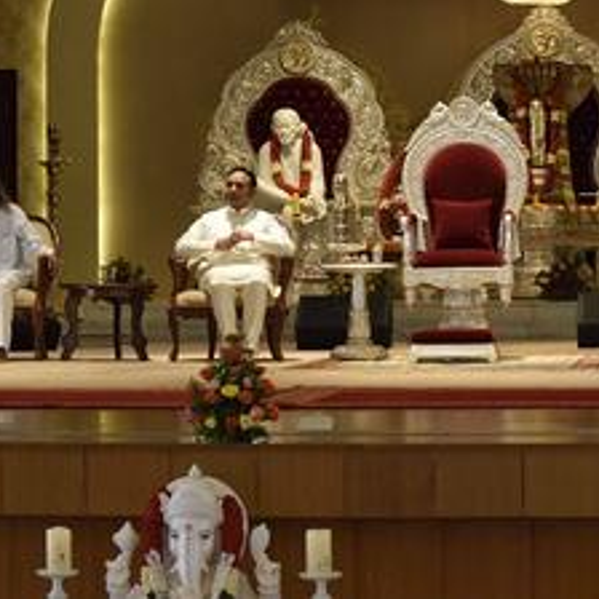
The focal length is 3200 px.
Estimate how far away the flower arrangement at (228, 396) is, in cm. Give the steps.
Edges: (233, 334), (233, 444)
Actual span ≈ 34.8 cm
Span in pixels = 444 − 334 = 110 px
Distance = focal length × actual span ÷ span in pixels = 3200 × 34.8 ÷ 110 = 1012.4 cm
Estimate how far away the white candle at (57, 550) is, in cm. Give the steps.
Edges: (59, 525), (59, 575)
Actual span ≈ 14.2 cm
Span in pixels = 575 − 525 = 50 px
Distance = focal length × actual span ÷ span in pixels = 3200 × 14.2 ÷ 50 = 908.8 cm
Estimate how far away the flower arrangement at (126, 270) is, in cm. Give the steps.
Edges: (100, 275), (152, 280)
Actual span ≈ 31.5 cm
Span in pixels = √((152 − 100)² + (280 − 275)²) = 52 px
Distance = focal length × actual span ÷ span in pixels = 3200 × 31.5 ÷ 52 = 1938.5 cm
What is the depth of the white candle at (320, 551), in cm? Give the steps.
Edges: (318, 528), (319, 575)
Actual span ≈ 13.2 cm
Span in pixels = √((319 − 318)² + (575 − 528)²) = 47 px
Distance = focal length × actual span ÷ span in pixels = 3200 × 13.2 ÷ 47 = 898.7 cm
